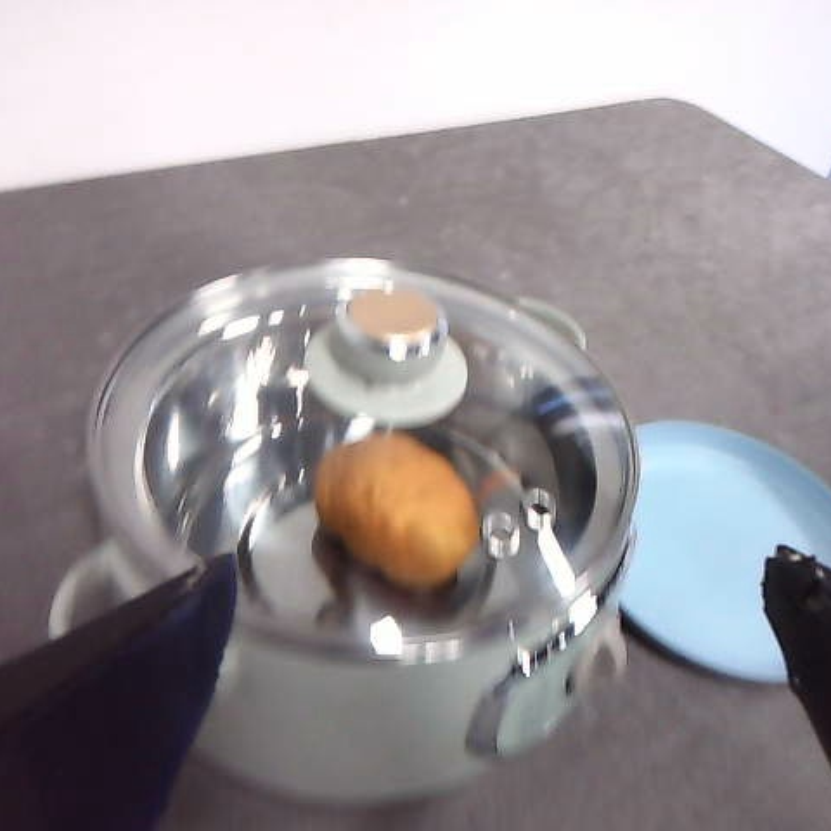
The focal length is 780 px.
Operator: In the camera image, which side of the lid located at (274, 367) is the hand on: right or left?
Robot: right
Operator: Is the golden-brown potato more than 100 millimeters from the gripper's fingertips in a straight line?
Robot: yes
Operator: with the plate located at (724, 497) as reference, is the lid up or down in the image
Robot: up
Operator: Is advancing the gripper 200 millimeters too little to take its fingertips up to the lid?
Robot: yes
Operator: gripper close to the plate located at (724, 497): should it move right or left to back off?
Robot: left
